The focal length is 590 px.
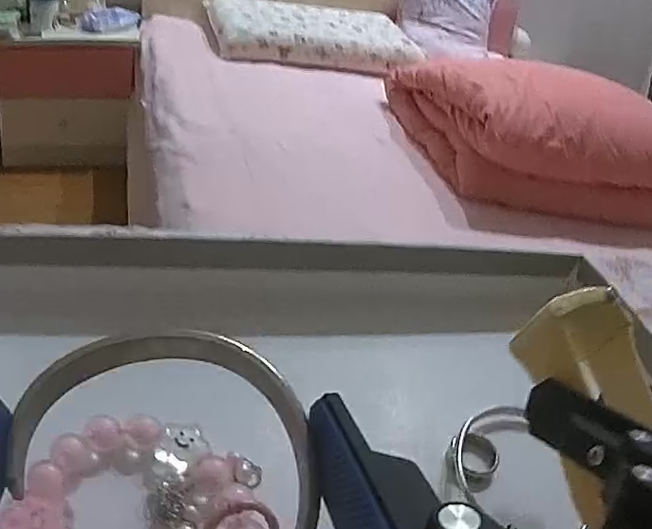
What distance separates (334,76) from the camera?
1.63m

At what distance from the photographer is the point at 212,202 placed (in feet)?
3.10

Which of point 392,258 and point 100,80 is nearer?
point 392,258

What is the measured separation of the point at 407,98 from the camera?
4.626 feet

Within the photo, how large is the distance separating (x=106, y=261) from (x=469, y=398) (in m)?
0.17

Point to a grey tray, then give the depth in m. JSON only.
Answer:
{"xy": [261, 253], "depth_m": 0.249}

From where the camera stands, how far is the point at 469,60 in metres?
1.29

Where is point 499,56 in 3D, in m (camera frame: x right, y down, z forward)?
(0.737, -0.810, 2.180)

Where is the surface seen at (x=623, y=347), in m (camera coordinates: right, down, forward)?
(0.102, 0.027, 0.177)

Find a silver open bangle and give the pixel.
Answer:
(157, 345)

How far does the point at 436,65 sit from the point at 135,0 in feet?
3.73

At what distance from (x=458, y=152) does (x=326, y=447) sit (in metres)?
1.15

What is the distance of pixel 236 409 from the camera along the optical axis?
210 mm

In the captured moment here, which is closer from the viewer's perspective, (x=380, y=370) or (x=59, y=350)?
(x=59, y=350)

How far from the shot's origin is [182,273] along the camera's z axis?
23.9 cm

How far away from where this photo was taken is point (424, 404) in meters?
0.24

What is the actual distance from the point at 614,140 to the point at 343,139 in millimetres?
613

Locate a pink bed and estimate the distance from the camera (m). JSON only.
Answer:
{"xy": [308, 158], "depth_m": 1.147}

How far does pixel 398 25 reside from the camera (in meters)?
2.00

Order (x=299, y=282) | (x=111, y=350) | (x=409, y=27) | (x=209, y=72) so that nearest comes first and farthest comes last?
(x=111, y=350), (x=299, y=282), (x=209, y=72), (x=409, y=27)
